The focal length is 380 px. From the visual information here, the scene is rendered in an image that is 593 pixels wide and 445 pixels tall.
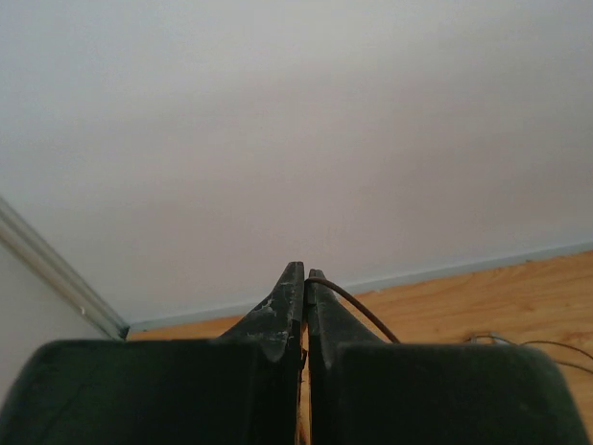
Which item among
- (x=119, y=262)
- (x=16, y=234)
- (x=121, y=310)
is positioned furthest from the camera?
(x=121, y=310)

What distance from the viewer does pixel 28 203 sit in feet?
1.740

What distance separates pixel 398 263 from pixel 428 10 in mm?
403

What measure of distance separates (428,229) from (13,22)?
1.910 ft

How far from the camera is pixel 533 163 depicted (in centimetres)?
52.6

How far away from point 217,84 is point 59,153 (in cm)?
22.6

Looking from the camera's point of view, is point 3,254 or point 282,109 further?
point 3,254

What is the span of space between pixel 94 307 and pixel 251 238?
33.3cm

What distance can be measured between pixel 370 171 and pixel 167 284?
1.329 ft

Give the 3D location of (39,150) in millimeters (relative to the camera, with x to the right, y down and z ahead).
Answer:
(-321, -91, 474)

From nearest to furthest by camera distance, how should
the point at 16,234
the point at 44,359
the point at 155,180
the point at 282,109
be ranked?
the point at 44,359
the point at 282,109
the point at 155,180
the point at 16,234

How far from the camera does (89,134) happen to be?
0.462 meters

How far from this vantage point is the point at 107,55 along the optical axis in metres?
0.400

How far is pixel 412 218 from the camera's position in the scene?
585 mm

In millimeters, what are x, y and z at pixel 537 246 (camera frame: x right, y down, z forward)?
(429, 44, 649)

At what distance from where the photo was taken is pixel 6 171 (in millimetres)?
493

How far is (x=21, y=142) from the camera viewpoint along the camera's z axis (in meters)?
0.465

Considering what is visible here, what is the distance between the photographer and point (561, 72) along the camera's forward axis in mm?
436

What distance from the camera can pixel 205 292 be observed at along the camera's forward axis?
68.7 centimetres

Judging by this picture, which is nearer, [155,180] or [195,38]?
[195,38]

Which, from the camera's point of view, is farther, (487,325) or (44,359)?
(487,325)

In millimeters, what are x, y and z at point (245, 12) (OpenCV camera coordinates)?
(-52, -211, 379)

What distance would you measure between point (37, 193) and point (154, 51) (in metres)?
0.275
